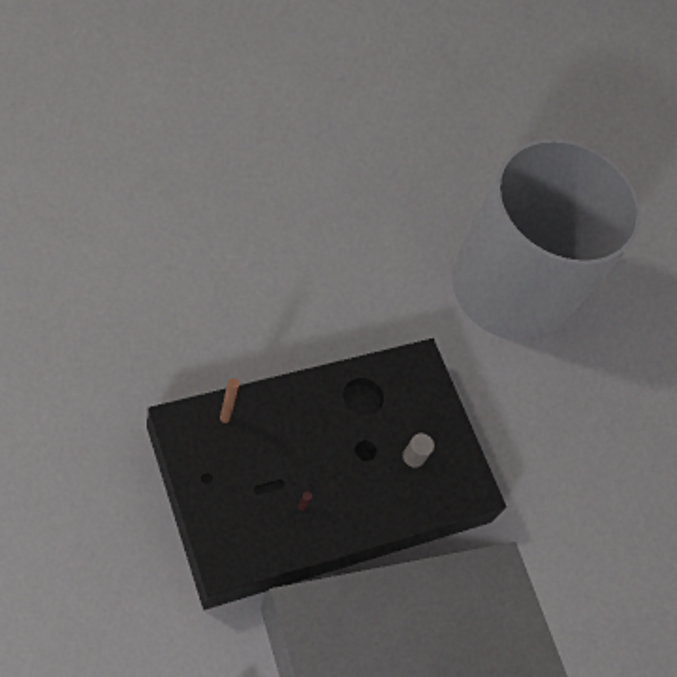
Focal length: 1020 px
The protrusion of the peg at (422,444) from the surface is 0.014 m.
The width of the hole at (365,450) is 0.010 m.
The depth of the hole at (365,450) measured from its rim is 0.010 m.
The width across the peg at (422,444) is 0.010 m.
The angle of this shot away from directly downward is 31°.
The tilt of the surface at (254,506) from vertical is 90°.
